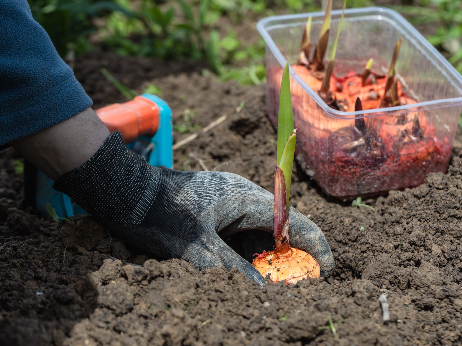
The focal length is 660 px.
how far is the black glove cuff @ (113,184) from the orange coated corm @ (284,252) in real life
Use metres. 0.119 m
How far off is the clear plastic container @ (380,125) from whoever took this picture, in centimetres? 47.6 cm
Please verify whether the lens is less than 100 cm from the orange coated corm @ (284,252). Yes
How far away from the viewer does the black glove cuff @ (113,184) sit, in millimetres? 423 mm
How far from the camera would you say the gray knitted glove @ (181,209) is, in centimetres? 43.6 cm
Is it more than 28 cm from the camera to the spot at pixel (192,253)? Yes
